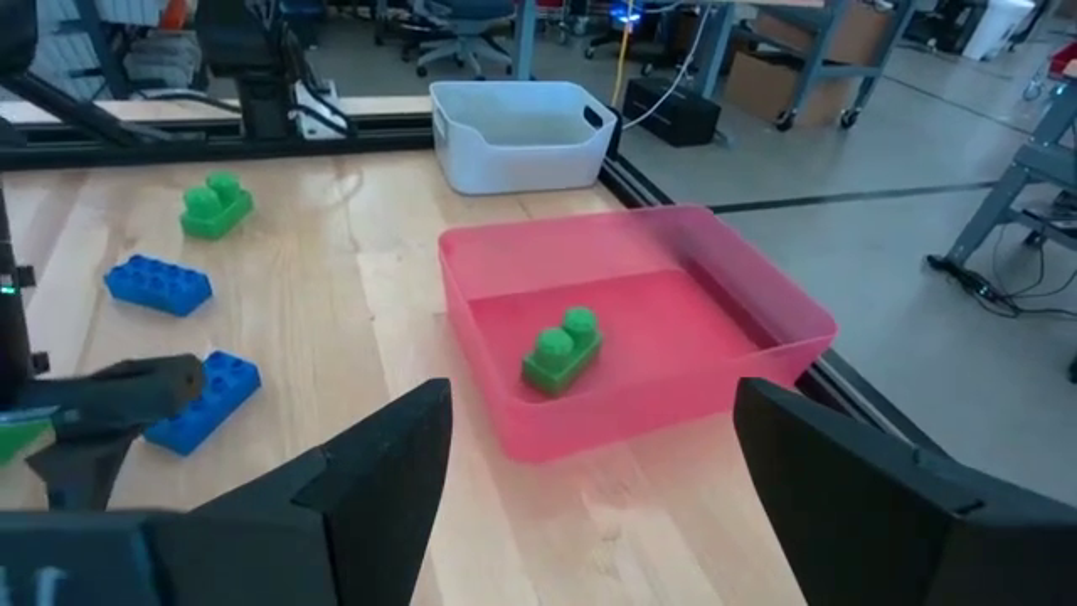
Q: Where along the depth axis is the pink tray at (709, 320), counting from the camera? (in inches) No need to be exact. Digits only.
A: 18
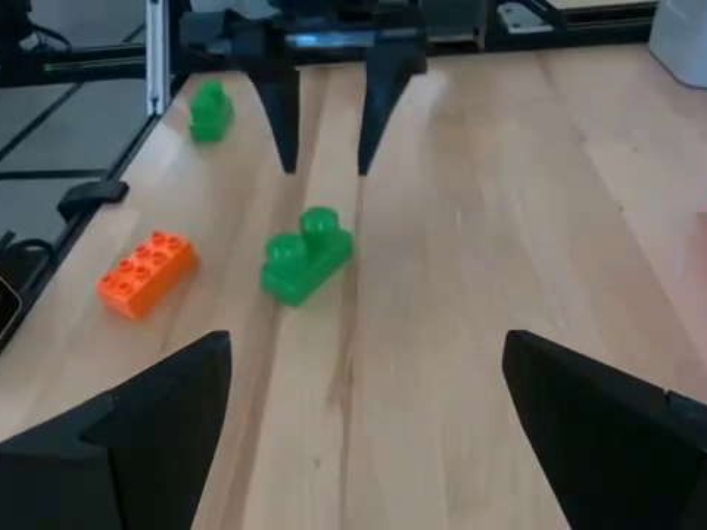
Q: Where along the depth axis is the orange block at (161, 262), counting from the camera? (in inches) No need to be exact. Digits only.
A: 13
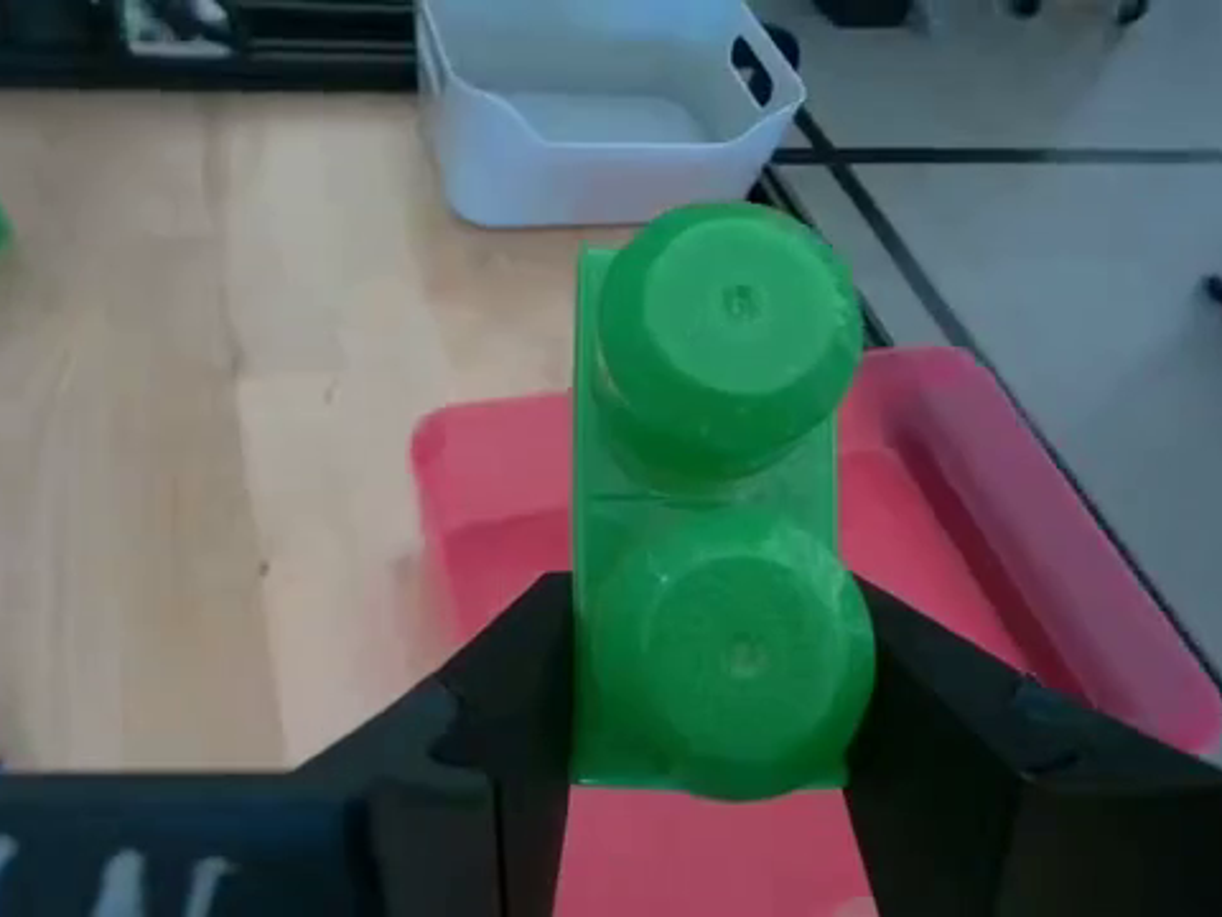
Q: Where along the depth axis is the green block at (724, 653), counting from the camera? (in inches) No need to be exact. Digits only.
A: 3
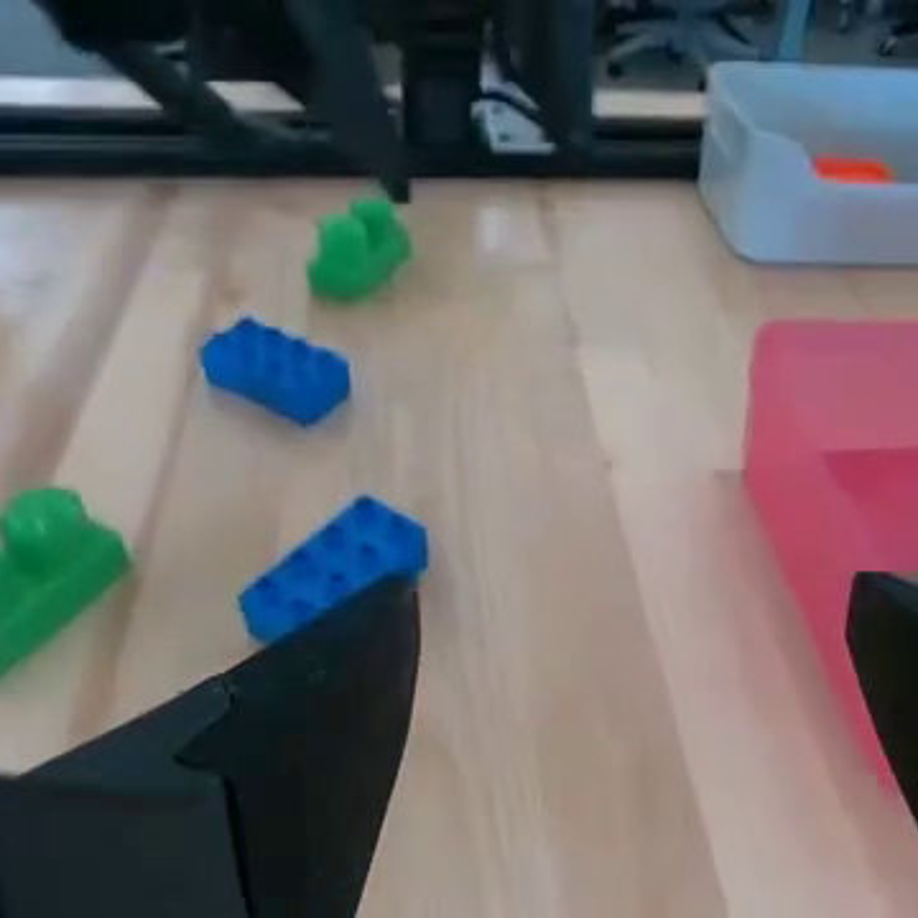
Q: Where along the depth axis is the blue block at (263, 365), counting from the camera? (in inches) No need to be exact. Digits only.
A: 14
